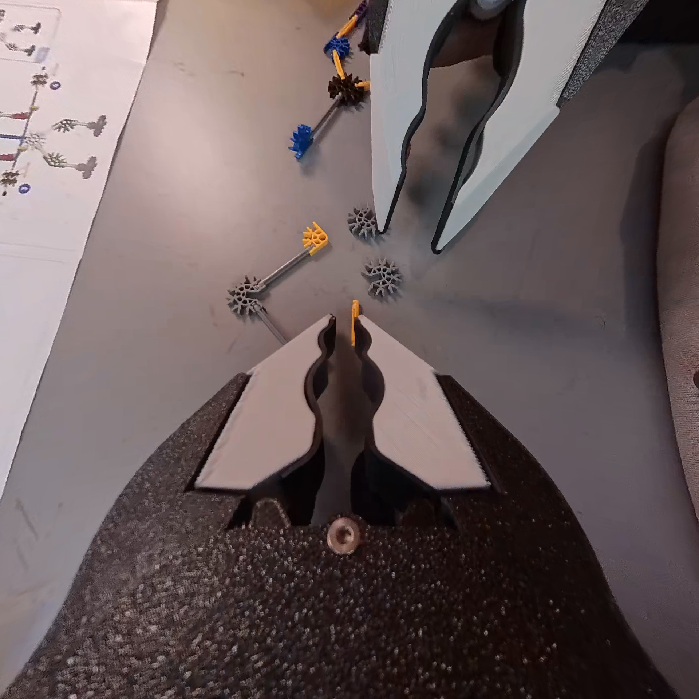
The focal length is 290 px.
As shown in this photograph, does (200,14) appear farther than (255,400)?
Yes

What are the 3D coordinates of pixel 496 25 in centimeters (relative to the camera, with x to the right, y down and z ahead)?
(6.9, -15.3, 13.8)

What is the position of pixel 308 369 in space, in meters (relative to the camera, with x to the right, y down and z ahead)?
(-0.014, 0.007, 0.098)

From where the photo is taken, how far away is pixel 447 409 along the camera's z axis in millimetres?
84

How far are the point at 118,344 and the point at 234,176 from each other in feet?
0.385

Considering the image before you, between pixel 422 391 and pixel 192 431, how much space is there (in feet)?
0.214

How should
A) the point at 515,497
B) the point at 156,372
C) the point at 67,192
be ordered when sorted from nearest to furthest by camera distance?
the point at 515,497 < the point at 156,372 < the point at 67,192

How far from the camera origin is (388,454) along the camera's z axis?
71 mm

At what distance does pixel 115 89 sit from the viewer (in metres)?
0.190

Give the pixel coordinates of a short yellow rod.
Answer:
(355, 308)

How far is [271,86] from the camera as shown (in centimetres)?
19.2

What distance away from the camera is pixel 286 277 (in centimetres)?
16.5

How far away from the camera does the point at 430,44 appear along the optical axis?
4.21 inches

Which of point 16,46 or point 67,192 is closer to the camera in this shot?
point 67,192

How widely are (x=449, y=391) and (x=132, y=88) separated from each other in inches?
10.60

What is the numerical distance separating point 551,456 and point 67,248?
0.932 feet

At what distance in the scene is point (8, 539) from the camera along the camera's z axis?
0.135 metres

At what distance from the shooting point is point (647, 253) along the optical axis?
0.558 feet
